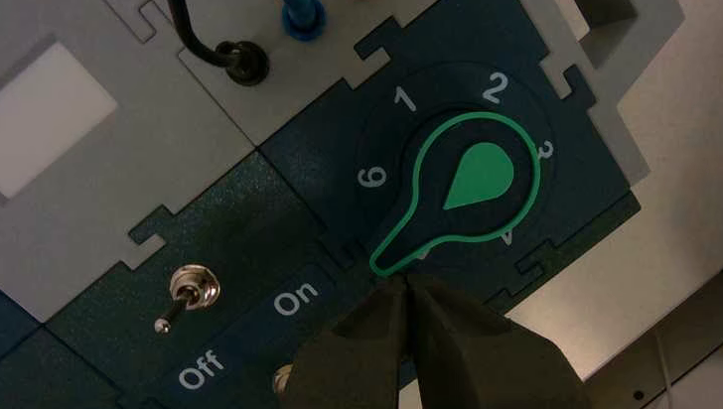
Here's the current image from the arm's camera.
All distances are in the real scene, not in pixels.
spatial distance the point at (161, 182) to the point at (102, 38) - 4.7 cm
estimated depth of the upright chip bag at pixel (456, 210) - no upright chip bag in this image
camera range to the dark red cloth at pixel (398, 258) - not in frame
